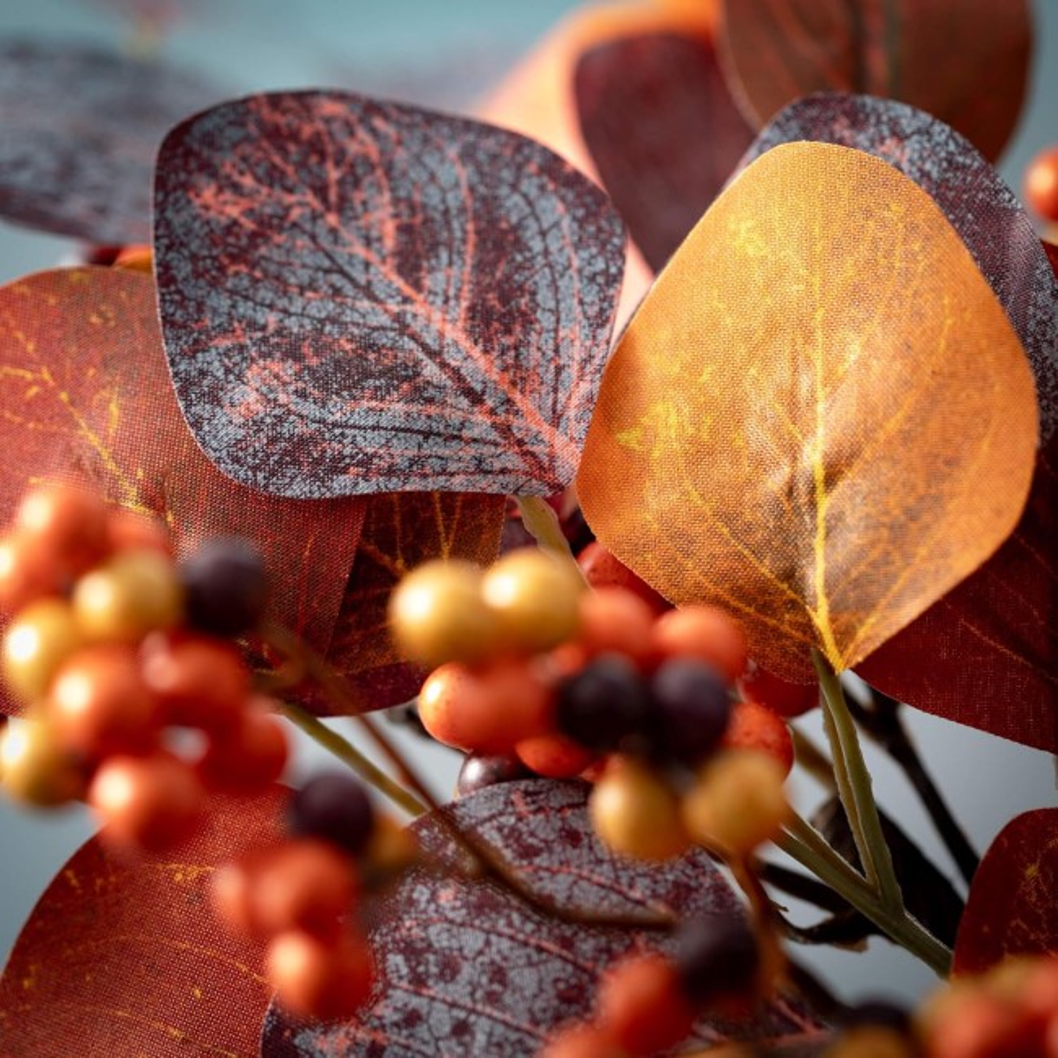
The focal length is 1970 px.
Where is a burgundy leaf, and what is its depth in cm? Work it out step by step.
Pixel: (381, 298)
Opposite edges: (157, 223), (599, 370)
Span in the image = √((599 - 157)² + (370 - 223)²) = 466 px
True span ≈ 6.2 cm
Depth = focal length · true span / span in the image = 1970 · 6.2 / 466 = 26.2 cm
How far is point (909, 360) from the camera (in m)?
0.230
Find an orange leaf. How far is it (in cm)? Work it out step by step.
Pixel: (813, 412)
Opposite edges: (764, 666), (861, 153)
Span in the image = √((861 - 764)² + (666 - 153)²) = 522 px
True span ≈ 6.3 cm
Depth = focal length · true span / span in the image = 1970 · 6.3 / 522 = 23.8 cm
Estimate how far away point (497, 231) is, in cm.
27.3
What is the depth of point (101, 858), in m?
0.254
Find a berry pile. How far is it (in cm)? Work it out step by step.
Pixel: (599, 697)
Opposite edges: (397, 590), (785, 801)
Span in the image = √((785 - 397)² + (801 - 590)²) = 442 px
True span ≈ 4.1 cm
Depth = focal length · true span / span in the image = 1970 · 4.1 / 442 = 18.3 cm
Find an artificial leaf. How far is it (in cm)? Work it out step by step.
Pixel: (510, 941)
Opposite edges: (271, 1014), (720, 873)
Span in the image = √((720 - 271)² + (1014 - 873)²) = 471 px
True span ≈ 5.4 cm
Depth = focal length · true span / span in the image = 1970 · 5.4 / 471 = 22.6 cm
